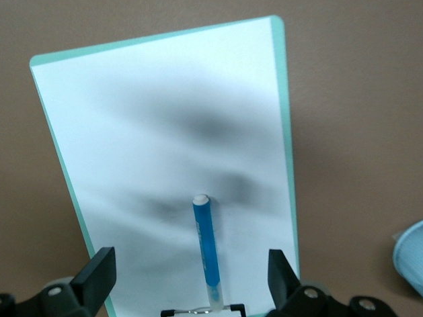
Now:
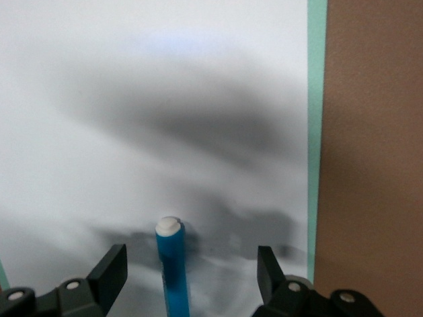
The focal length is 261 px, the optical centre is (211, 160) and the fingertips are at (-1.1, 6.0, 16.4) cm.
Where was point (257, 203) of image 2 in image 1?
[255, 179]
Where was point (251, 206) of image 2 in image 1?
[252, 182]
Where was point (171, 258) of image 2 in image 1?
[204, 220]
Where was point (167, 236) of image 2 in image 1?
[201, 205]
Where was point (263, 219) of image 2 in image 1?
[261, 190]
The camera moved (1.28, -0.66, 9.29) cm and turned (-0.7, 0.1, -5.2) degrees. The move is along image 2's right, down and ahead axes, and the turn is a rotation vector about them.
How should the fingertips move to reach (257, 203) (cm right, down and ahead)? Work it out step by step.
Match in image 1: (255, 179)
Lens distortion: small
Corrected for the turn = (255, 179) rotated by (0.7, -0.1, 5.2) degrees = (253, 180)
Disparity in y = 180 - 203 = -23 px
Pixels from centre = 180 - 160 = 20 px
Depth = (focal length × move down - pixels from centre × move ahead) / disparity = (261 × (-0.66) - 20 × 9.29) / (-23) = (-172.26 - 185.8) / (-23) = -358.06 / (-23) = 15.6 cm
Right of the camera = (x - centre x) × depth / focal length = (257 - 211) × 15.6 / 261 = 2.7 cm
Down from the camera = (y - centre y) × depth / focal length = (203 - 160) × 15.6 / 261 = 2.6 cm
From the fingertips = (right, down, depth) - fingertips = (2.7, 2.6, 15.6) - (-1.1, 6.0, 16.4) = (3.8, -3.4, -0.8) cm
Is that point where the fingertips would close? no
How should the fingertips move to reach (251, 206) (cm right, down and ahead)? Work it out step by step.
Match in image 1: (252, 182)
Lens distortion: small
Corrected for the turn = (252, 182) rotated by (0.7, -0.1, 5.2) degrees = (249, 182)
Disparity in y = 182 - 206 = -24 px
Pixels from centre = 182 - 160 = 22 px
Depth = (focal length × move down - pixels from centre × move ahead) / disparity = (261 × (-0.66) - 22 × 9.29) / (-24) = (-172.26 - 204.38) / (-24) = -376.64 / (-24) = 15.7 cm
Right of the camera = (x - centre x) × depth / focal length = (251 - 211) × 15.7 / 261 = 2.4 cm
Down from the camera = (y - centre y) × depth / focal length = (206 - 160) × 15.7 / 261 = 2.8 cm
From the fingertips = (right, down, depth) - fingertips = (2.4, 2.8, 15.7) - (-1.1, 6.0, 16.4) = (3.5, -3.2, -0.7) cm
Is that point where the fingertips would close? no
